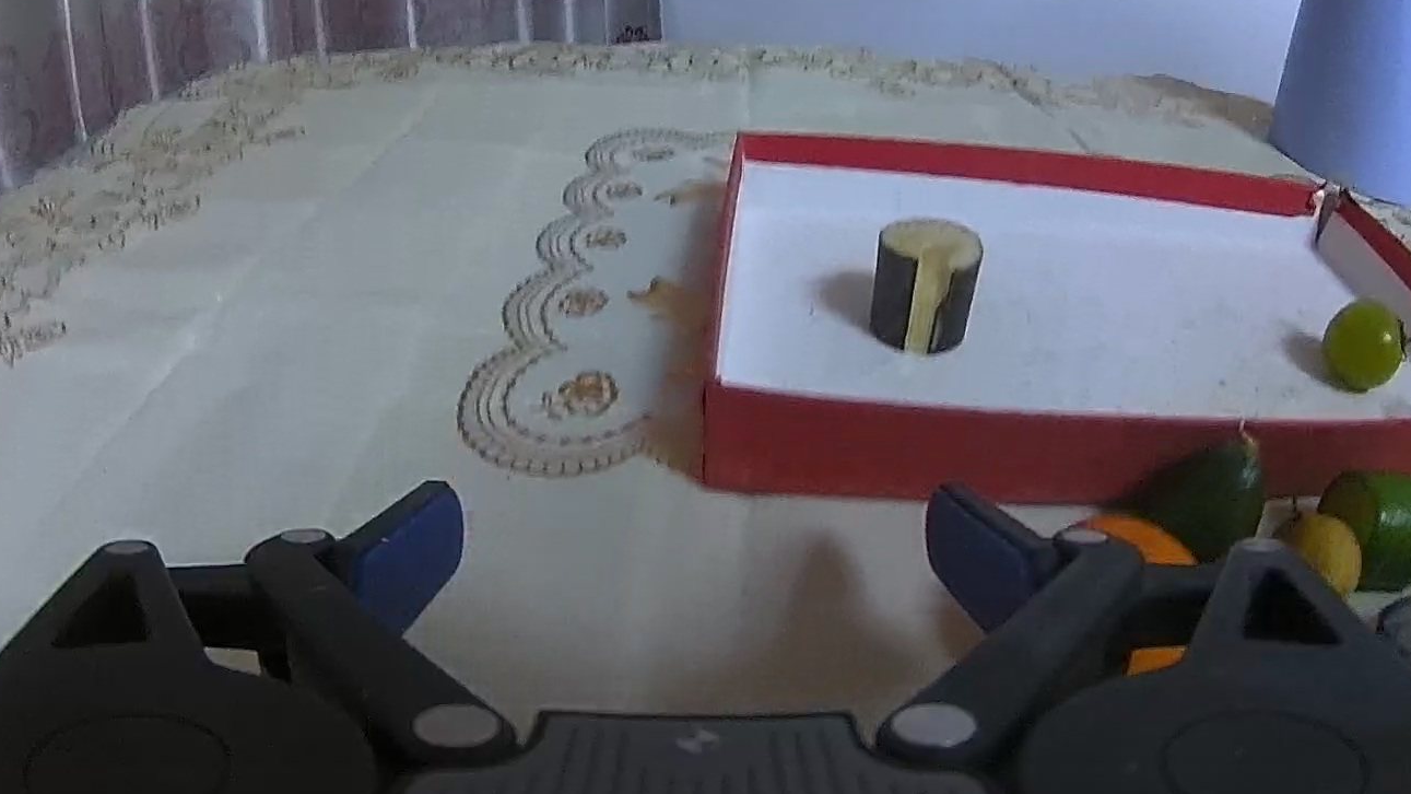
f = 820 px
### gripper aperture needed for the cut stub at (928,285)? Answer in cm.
Probably around 3.3cm.

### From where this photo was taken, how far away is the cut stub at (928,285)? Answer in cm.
24.8cm, roughly.

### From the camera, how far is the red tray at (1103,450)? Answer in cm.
Estimated at 18.7cm.

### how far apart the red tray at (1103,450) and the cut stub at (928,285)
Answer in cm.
It comes to 8.1cm.

